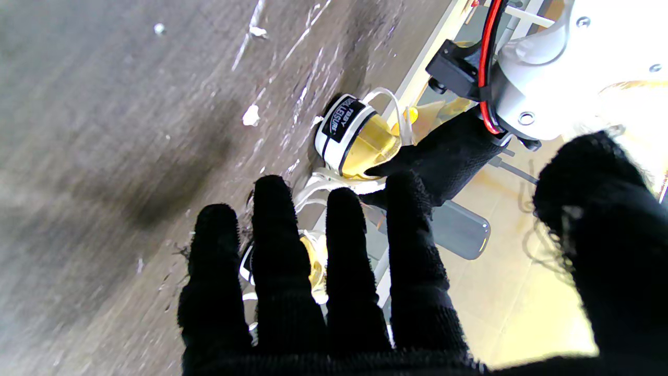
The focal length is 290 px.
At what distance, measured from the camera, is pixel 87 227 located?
92 mm

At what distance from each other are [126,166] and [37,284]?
44 millimetres

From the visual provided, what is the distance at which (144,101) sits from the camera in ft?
0.288

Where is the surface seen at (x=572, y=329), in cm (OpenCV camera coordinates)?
(44.5, 25.2, 51.8)

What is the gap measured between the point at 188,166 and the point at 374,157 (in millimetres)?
159

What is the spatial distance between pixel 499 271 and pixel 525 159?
24.3 centimetres

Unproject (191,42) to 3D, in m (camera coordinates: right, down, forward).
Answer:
(-0.046, -0.049, 0.092)

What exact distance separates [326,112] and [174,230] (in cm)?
16.5

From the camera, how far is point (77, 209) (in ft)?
0.282

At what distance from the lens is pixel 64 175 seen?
3.02 inches

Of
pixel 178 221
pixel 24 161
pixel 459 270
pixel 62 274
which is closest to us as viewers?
pixel 24 161

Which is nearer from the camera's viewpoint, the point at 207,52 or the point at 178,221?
the point at 207,52

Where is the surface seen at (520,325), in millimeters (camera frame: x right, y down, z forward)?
(345, 243, 517)

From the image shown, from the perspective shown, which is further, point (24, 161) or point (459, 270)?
point (459, 270)

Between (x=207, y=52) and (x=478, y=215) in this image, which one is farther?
(x=478, y=215)

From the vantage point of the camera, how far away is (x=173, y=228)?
5.53 inches

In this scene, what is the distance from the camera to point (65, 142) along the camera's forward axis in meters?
0.072

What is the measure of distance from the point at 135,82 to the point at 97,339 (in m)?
0.120

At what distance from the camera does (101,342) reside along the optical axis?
5.22 inches

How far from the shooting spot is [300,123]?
0.223 meters

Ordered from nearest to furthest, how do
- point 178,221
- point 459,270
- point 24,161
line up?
point 24,161 → point 178,221 → point 459,270

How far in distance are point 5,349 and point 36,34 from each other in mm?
95

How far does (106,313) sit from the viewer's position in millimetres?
125
